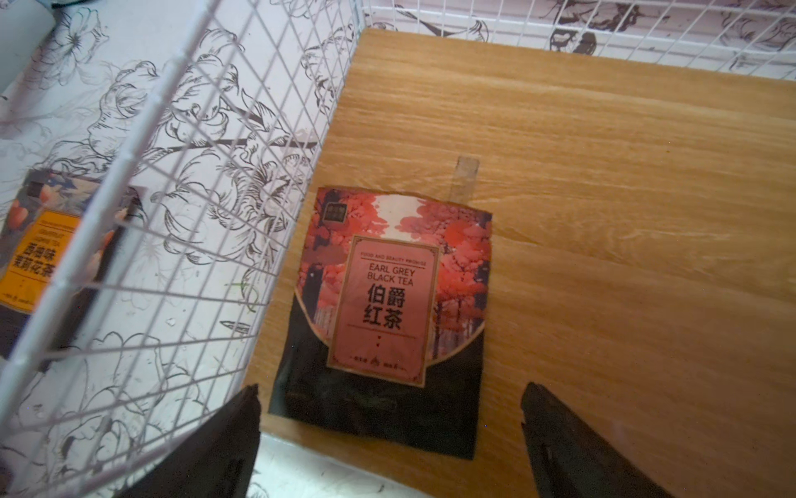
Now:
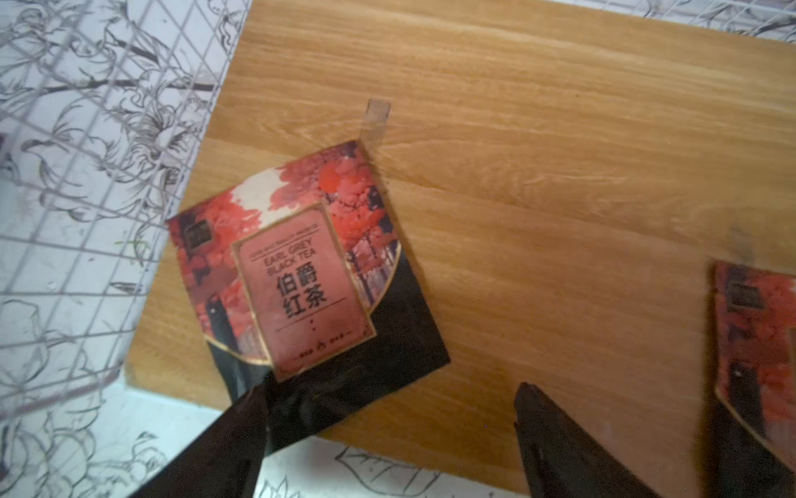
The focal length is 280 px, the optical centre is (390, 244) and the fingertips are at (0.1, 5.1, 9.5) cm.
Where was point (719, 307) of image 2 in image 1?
out of view
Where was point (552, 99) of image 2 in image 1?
[642, 155]
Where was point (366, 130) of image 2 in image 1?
[456, 186]
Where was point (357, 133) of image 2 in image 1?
[448, 188]
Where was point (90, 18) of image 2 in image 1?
[208, 87]
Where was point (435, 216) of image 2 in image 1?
[528, 269]
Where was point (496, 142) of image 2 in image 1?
[586, 198]
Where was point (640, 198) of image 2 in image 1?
[748, 256]
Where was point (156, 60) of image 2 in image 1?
[261, 122]
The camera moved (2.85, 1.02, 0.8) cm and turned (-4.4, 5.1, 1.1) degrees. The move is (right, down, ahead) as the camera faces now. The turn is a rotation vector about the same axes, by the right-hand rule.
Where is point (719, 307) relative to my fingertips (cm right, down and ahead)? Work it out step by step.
Match in image 1: out of view, so can't triangulate
Estimated depth: about 10.3 cm
Right of the camera: about 12.2 cm
Down from the camera: about 2.2 cm
From the fingertips = (right, down, depth) - fingertips = (12.2, 2.2, 10.3) - (0.1, 5.1, 9.5) = (12.1, -2.9, 0.8) cm
Would the fingertips close on that exact spot? no
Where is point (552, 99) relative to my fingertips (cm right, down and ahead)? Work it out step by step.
Match in image 1: (642, 155)
Lens distortion: small
With the camera's turn undone = (642, 155) rotated by (4.4, -5.1, -1.1) degrees = (604, 134)
Disparity in x = 604 - 552 = 52 px
Pixels from centre = 604 - 390 = 214 px
Depth = (focal length * move right - pixels from centre * move ahead) / disparity = (280 * 2.85 - 214 * 0.8) / 52 = (798 - 171.2) / 52 = 626.8 / 52 = 12.1 cm
Right of the camera: about 7.0 cm
Down from the camera: about -5.8 cm
From the fingertips = (right, down, depth) - fingertips = (7.0, -5.8, 12.1) - (0.1, 5.1, 9.5) = (6.9, -10.9, 2.6) cm
Would the fingertips close on that exact spot? no
